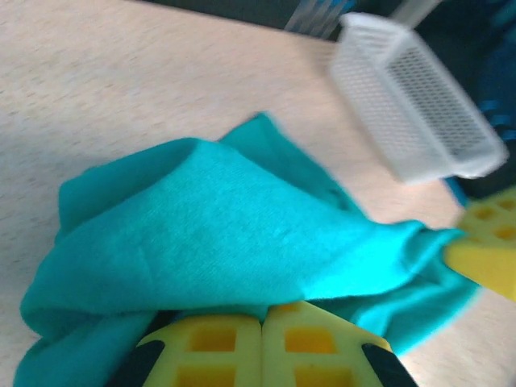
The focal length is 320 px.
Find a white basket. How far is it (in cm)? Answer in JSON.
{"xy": [432, 135], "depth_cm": 47.1}
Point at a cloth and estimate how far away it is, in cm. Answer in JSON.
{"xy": [190, 225], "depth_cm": 7.9}
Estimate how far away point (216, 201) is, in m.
0.083
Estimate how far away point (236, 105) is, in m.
0.449
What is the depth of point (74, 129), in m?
0.312
